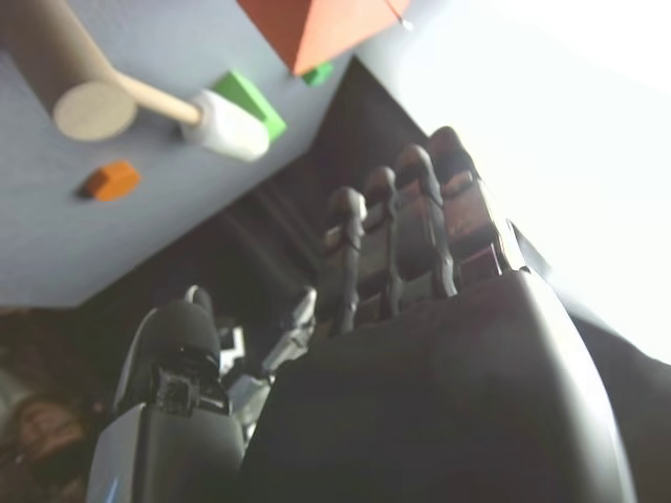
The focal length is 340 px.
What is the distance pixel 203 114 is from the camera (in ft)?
0.909

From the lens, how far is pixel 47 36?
15.4 cm
